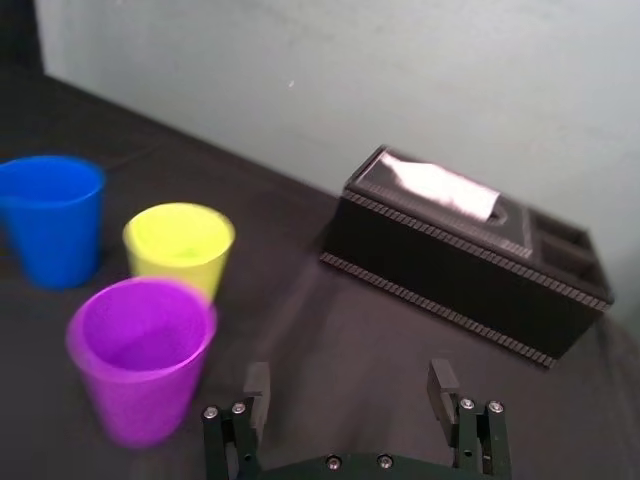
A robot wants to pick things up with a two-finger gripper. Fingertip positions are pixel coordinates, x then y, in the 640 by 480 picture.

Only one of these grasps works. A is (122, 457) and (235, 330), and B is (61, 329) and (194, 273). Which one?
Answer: A

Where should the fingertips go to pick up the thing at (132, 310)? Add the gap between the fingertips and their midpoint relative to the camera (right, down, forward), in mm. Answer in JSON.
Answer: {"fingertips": [[51, 368], [227, 350]], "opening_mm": 86, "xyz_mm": [-94, 60, 208]}

